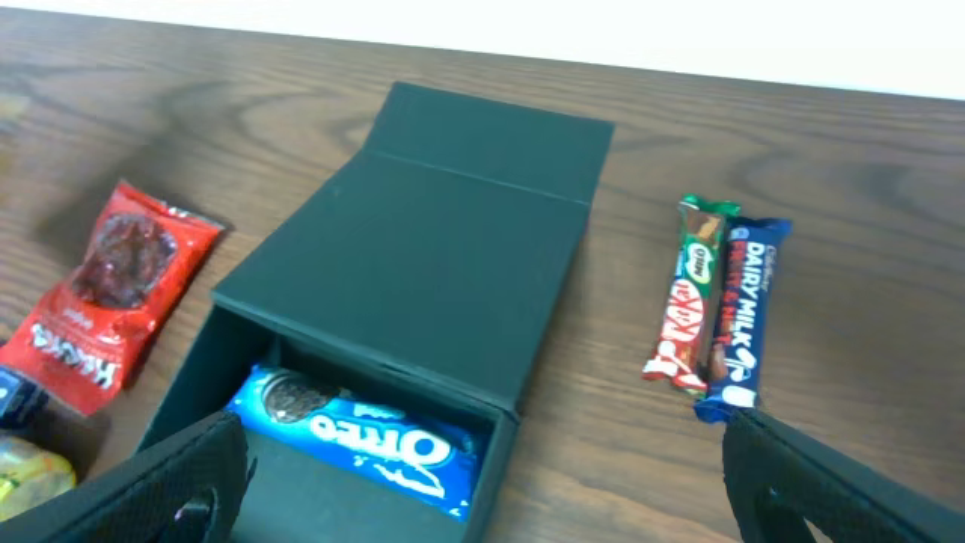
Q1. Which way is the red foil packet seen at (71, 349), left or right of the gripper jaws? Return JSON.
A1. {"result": "left"}

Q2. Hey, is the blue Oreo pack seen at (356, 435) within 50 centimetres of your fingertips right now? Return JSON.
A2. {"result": true}

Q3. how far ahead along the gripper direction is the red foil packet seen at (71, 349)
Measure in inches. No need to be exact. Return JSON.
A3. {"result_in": 10}

